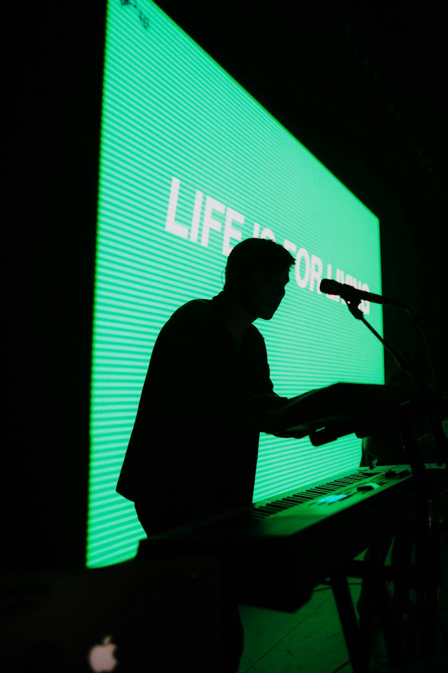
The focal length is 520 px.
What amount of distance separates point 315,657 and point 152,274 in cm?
181

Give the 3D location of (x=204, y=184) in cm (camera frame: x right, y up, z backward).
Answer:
(-10, 78, -266)

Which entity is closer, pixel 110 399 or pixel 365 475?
pixel 365 475

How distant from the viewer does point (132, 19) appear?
7.33 feet

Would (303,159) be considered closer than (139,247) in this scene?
No

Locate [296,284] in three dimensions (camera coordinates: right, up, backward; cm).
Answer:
(48, 34, -341)

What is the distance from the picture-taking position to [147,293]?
2.30 meters

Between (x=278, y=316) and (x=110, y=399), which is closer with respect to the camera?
(x=110, y=399)

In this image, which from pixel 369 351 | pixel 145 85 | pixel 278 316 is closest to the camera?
pixel 145 85

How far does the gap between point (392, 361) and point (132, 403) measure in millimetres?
4100

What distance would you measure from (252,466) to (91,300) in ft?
2.94

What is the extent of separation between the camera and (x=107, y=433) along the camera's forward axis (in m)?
2.07

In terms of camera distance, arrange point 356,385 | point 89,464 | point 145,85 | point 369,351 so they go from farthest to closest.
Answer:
point 369,351 → point 145,85 → point 89,464 → point 356,385

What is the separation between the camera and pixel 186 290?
2528mm

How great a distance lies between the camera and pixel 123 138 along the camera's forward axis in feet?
7.12

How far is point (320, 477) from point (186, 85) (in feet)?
8.70

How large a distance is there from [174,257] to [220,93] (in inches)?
42.1

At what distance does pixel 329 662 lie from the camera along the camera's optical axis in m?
2.28

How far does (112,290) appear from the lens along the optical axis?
6.91 feet

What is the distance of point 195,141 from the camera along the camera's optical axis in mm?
2610

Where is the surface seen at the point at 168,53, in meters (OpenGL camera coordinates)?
(-0.27, 1.37, -2.46)

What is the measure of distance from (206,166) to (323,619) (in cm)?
242

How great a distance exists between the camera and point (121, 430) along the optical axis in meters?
2.16
